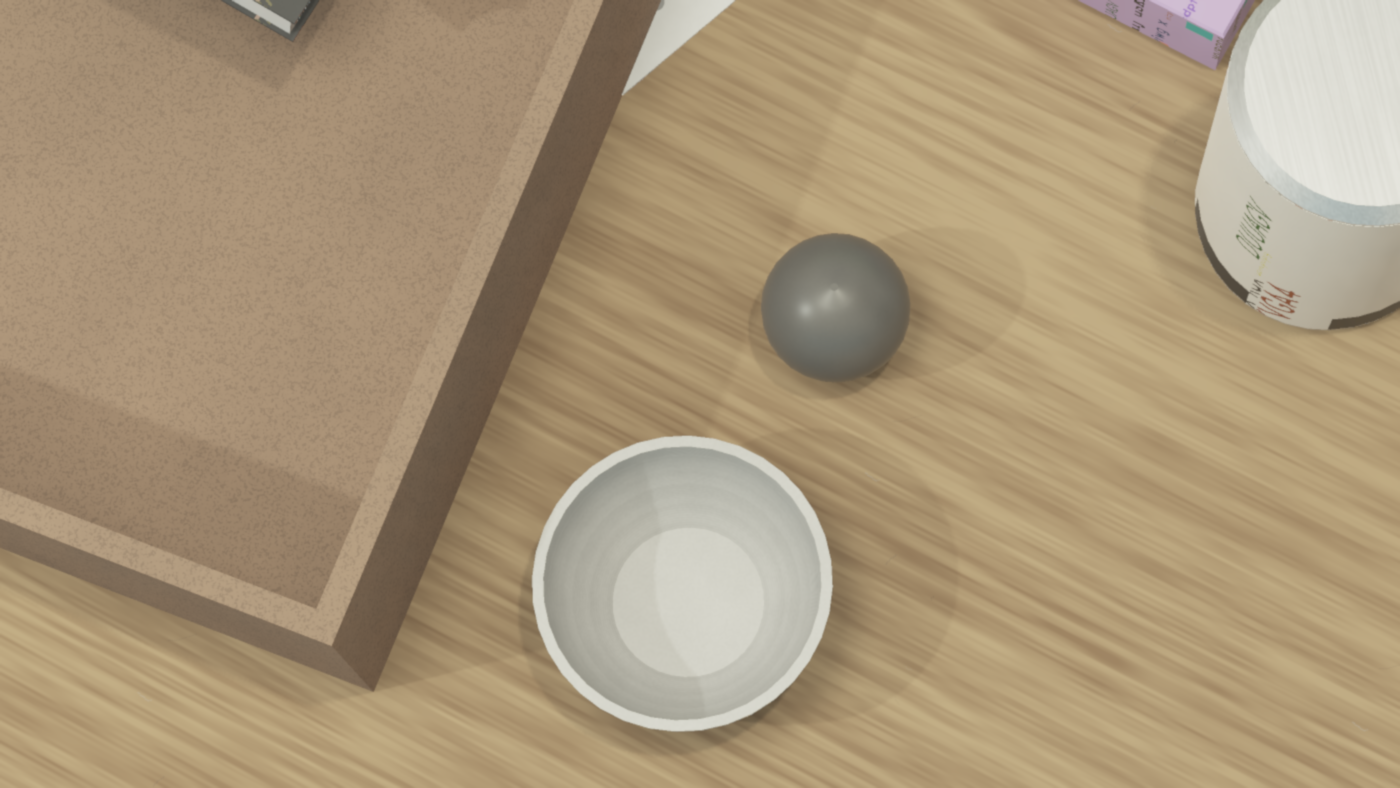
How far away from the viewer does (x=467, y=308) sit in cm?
92.2

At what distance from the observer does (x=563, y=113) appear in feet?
3.099

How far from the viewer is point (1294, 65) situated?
88.9 centimetres

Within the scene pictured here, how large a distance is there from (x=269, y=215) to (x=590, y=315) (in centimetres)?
10.1

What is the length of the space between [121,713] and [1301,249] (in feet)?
1.177

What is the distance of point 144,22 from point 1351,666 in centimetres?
40.5

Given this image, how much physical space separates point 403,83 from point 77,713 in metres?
0.209

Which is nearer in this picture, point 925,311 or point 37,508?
point 37,508

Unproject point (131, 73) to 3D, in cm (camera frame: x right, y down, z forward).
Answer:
(-17.1, -9.6, 102.2)

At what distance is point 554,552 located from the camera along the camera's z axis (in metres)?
0.954

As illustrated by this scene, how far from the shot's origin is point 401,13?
1.022 meters

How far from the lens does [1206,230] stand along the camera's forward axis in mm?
974

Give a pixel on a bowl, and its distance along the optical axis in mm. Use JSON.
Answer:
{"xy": [682, 583], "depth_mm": 972}

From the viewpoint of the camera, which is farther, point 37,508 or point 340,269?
point 340,269

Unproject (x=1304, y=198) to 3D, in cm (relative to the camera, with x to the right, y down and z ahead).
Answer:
(15.7, -5.1, 88.3)

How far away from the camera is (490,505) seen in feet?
3.233

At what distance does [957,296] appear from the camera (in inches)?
39.10
